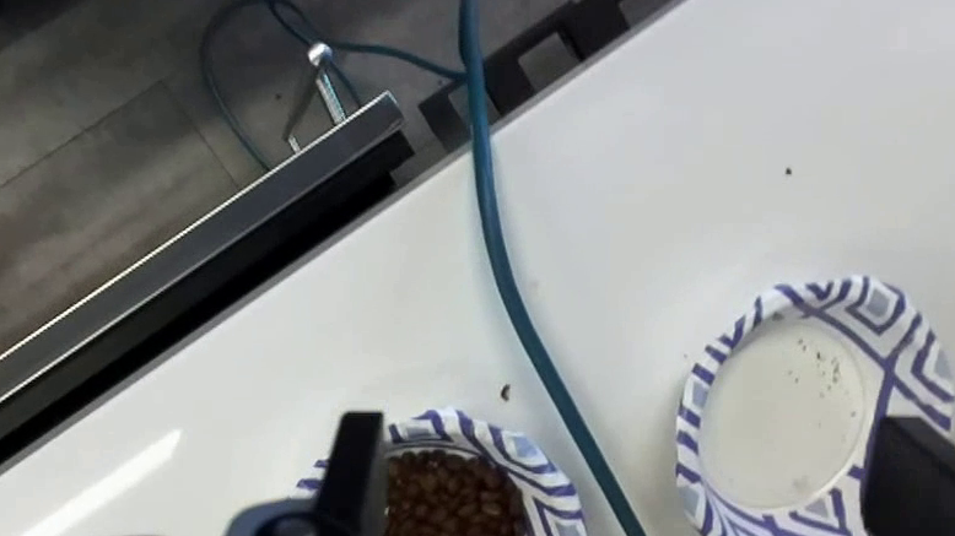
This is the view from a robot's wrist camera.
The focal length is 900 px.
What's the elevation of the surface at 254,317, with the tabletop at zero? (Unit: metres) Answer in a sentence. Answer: Measured up from the tabletop, the surface at 254,317 is at 0.00 m.
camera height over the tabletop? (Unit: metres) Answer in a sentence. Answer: The camera is 0.41 m above the tabletop.
